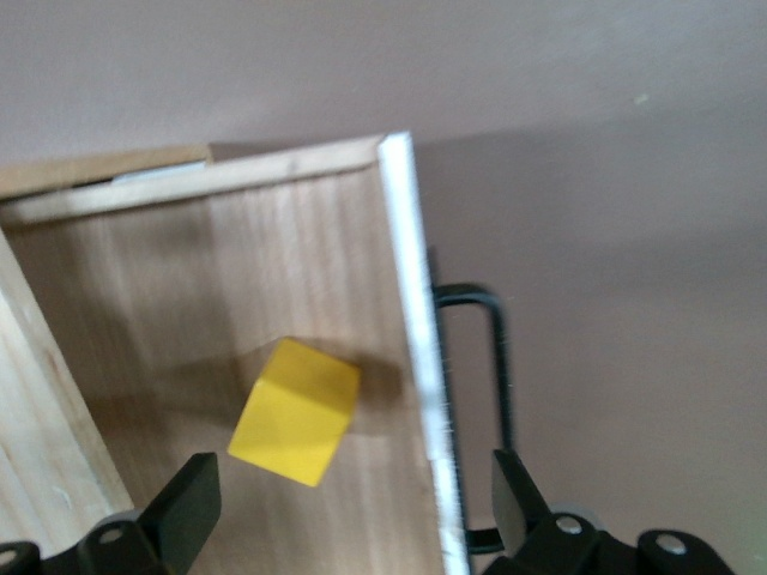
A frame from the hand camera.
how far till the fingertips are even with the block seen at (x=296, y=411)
3.1 cm in the pointing direction.
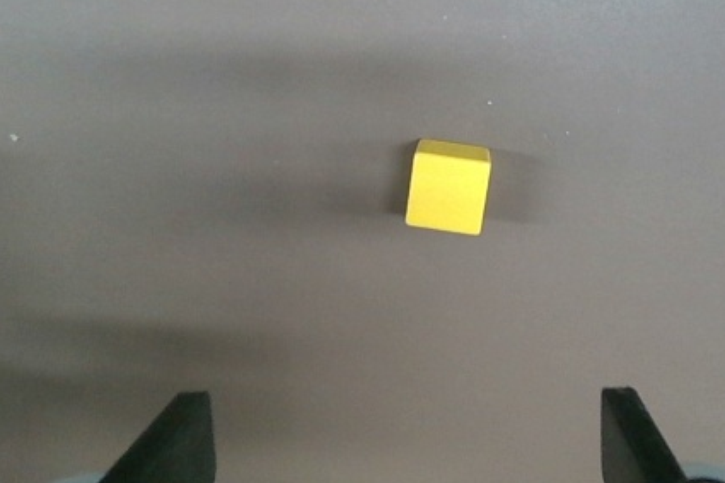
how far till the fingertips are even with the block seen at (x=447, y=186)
26.4 cm in the pointing direction.
